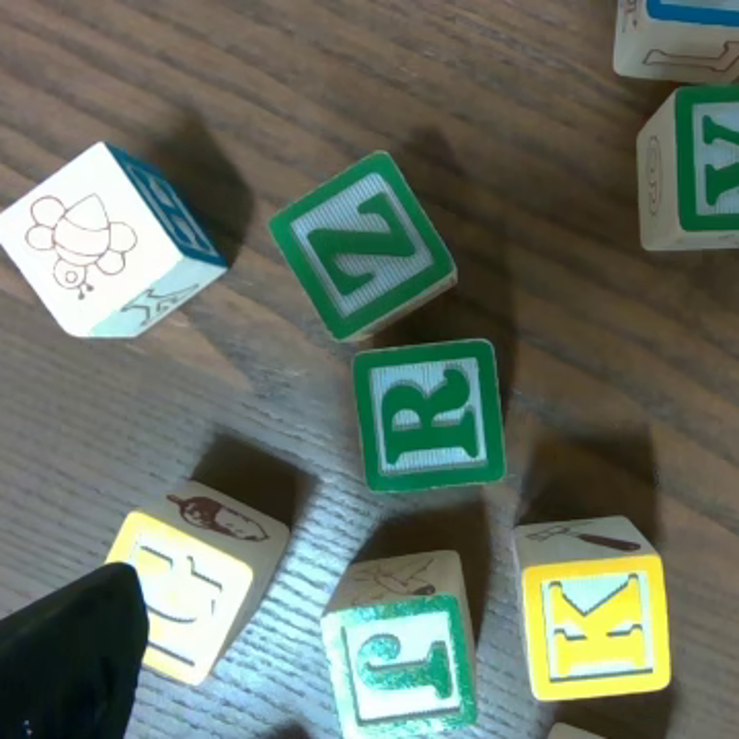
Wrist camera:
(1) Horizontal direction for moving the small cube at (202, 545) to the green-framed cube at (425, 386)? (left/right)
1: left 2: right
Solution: 2
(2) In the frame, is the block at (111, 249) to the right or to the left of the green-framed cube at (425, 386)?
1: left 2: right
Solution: 1
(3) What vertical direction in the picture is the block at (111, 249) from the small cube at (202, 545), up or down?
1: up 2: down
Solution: 1
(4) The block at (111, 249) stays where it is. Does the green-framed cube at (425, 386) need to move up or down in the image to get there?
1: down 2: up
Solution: 2
